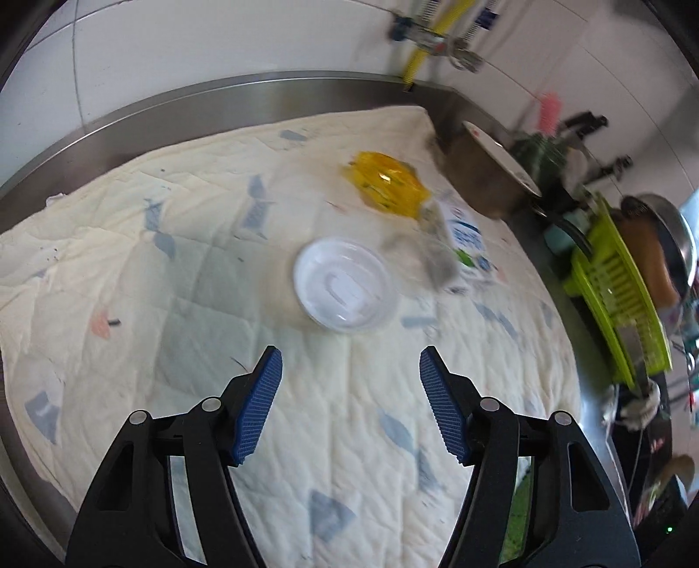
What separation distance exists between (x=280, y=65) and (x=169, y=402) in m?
0.339

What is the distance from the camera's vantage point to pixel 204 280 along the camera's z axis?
0.686 feet

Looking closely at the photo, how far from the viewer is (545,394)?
27.3 cm

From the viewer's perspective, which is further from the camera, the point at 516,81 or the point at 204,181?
the point at 516,81

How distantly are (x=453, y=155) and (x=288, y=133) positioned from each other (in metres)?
0.274

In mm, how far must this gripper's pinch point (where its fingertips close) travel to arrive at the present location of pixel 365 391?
100

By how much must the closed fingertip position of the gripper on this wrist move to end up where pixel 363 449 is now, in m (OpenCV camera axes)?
(0.010, 0.100, 0.057)

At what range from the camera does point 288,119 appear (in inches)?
10.60

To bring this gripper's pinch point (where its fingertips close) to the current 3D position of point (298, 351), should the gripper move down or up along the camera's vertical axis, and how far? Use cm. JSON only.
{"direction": "down", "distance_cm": 2.1}

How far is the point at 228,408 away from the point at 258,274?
172 millimetres

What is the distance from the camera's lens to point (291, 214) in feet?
0.899

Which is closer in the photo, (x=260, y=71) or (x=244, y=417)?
(x=244, y=417)

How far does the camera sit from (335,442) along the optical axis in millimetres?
185

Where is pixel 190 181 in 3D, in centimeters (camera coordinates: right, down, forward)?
(-16.9, -10.6, 23.1)

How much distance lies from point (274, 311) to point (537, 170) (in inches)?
23.73

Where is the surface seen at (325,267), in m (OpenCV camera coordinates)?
(-0.025, -0.014, 0.256)

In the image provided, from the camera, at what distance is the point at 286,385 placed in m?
0.195

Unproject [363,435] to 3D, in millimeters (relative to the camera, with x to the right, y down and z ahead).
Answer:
(10, 124, 194)

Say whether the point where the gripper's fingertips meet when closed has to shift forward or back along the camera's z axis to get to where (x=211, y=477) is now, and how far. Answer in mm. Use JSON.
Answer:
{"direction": "back", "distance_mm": 87}

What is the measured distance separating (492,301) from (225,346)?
0.309m

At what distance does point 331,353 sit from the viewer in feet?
0.722

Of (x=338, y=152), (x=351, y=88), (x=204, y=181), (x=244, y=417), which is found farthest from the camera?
(x=338, y=152)

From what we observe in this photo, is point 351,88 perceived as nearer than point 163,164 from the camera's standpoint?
No

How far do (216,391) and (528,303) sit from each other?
413 mm

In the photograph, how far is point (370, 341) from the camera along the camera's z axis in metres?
0.236

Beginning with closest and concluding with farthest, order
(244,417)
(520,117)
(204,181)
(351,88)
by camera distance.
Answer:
(244,417) < (204,181) < (351,88) < (520,117)

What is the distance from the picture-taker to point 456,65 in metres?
0.327
